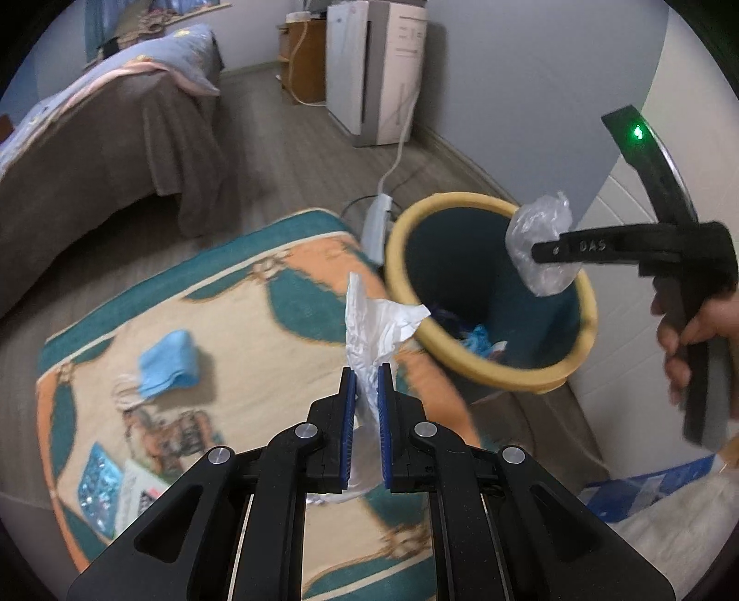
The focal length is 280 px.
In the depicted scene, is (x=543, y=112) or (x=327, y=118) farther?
(x=327, y=118)

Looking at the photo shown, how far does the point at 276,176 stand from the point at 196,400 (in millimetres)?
764

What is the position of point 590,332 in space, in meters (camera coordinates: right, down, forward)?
(0.241, 0.029, 0.240)

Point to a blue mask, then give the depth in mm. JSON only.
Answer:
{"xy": [169, 363], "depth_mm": 199}

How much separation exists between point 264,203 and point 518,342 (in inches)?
27.51

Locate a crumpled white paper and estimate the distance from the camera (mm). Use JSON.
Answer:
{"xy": [379, 324], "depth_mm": 138}

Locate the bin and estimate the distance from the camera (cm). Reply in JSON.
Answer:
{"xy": [402, 222], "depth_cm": 29.8}

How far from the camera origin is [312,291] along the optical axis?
28.0 centimetres

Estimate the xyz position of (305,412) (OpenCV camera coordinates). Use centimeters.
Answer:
(-5.3, 8.8, 22.0)

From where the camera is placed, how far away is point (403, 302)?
243 mm

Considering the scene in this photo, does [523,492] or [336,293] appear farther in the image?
[336,293]

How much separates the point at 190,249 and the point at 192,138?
29.3cm

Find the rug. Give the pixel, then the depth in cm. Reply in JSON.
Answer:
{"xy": [231, 296], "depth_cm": 27.2}

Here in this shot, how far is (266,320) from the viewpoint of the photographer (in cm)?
26.2

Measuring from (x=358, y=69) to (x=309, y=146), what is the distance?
34.7 centimetres

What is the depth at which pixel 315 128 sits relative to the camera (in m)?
1.01

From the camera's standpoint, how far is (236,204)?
0.71m

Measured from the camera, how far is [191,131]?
50.9 cm

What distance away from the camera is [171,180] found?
492 mm

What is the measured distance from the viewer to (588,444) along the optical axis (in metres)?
0.41

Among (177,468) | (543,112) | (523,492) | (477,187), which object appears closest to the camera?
(523,492)
